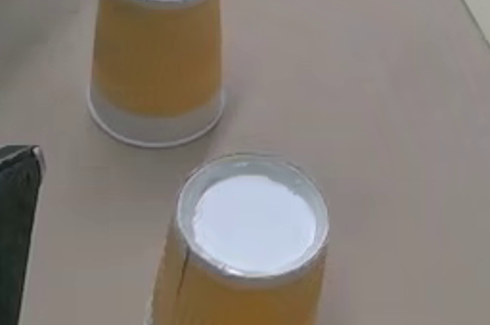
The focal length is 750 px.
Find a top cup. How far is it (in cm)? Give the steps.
Pixel: (157, 60)
Opposite edges: (94, 40), (221, 40)
Size in the image = 221 - 94 = 127 px
Actual size ≈ 6.0 cm
Distance from the camera = focal length * actual size / size in the image = 750 * 6.0 / 127 = 35.4 cm
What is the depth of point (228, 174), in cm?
27.0
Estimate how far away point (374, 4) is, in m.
0.508
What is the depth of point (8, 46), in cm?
43.2
